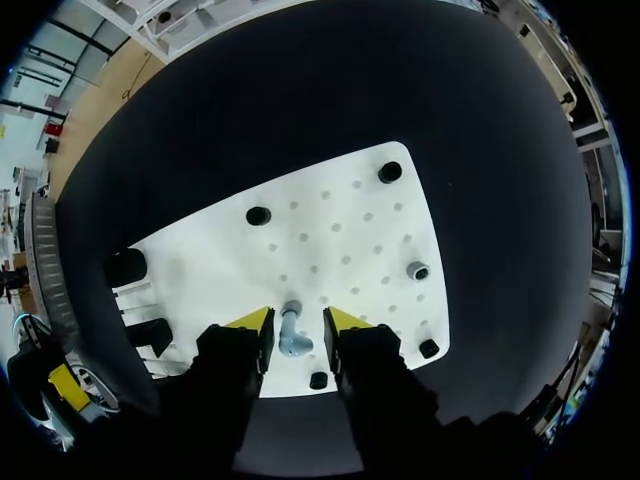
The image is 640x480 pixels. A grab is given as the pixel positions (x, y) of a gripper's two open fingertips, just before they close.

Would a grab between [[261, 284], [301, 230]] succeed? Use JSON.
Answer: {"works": false, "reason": "misses"}

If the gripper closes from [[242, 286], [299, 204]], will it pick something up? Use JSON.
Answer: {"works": false, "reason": "misses"}

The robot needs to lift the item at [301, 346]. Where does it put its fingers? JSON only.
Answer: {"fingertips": [[276, 338], [317, 305]]}

